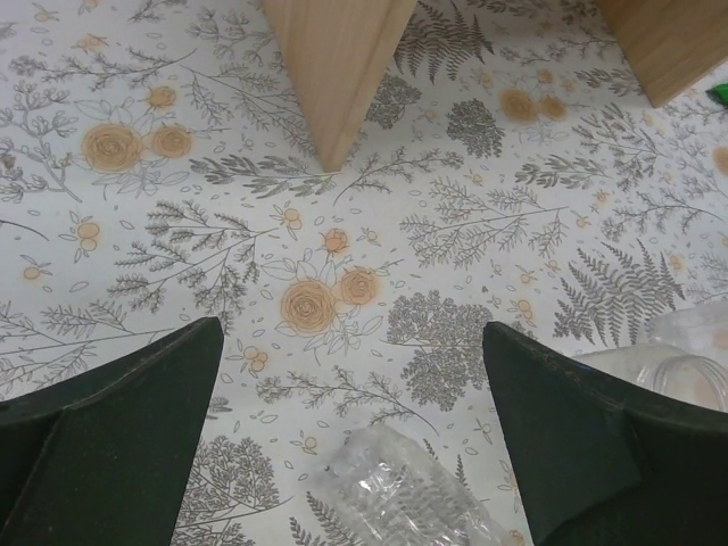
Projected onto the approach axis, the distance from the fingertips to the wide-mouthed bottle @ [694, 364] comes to 39 millimetres.
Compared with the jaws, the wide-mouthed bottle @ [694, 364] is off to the right.
